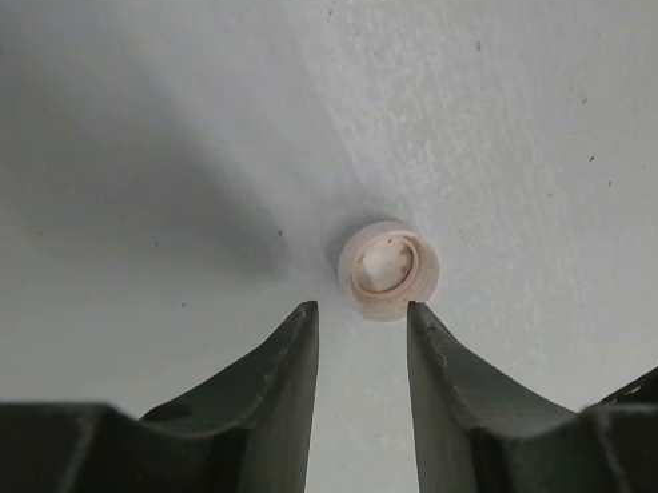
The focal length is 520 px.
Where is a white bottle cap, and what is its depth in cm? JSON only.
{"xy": [387, 267], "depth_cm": 16.7}
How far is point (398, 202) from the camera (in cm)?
15.9
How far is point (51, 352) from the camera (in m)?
0.144
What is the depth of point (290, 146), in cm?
14.2
